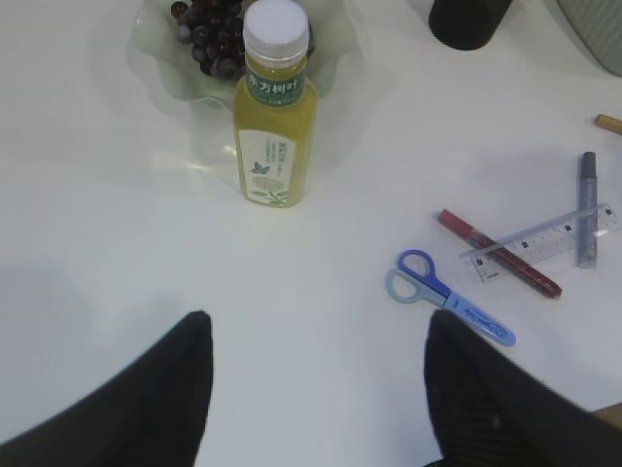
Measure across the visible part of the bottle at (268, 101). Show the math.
Real size ≈ 5.8 cm
Opposite edges: (235, 98), (315, 107)
Size in the image = √((315 − 235)² + (107 − 98)²) = 81 px
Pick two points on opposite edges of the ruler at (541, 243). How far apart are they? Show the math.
Real size ≈ 3.4 cm
Opposite edges: (534, 225), (547, 258)
Size in the image = √((547 − 534)² + (258 − 225)²) = 35 px
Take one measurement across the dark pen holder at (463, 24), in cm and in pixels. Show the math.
Real size ≈ 7.5 cm
Opposite edges: (430, 25), (498, 25)
Size in the image = 498 − 430 = 68 px
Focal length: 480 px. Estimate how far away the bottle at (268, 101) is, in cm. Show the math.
Depth = focal length × real size / size in the image = 480 × 5.8 / 81 = 34.4 cm
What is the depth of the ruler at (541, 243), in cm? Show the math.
Depth = focal length × real size / size in the image = 480 × 3.4 / 35 = 46.6 cm
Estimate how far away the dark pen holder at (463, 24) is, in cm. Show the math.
Depth = focal length × real size / size in the image = 480 × 7.5 / 68 = 52.9 cm
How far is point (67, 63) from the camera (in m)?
0.510
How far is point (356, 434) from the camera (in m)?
0.389
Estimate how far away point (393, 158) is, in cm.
49.6
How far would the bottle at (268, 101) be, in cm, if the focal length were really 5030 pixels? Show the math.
Depth = focal length × real size / size in the image = 5030 × 5.8 / 81 = 360.2 cm
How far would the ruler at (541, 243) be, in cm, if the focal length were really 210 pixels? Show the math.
Depth = focal length × real size / size in the image = 210 × 3.4 / 35 = 20.4 cm
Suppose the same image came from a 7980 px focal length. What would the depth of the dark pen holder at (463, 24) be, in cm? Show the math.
Depth = focal length × real size / size in the image = 7980 × 7.5 / 68 = 880.1 cm
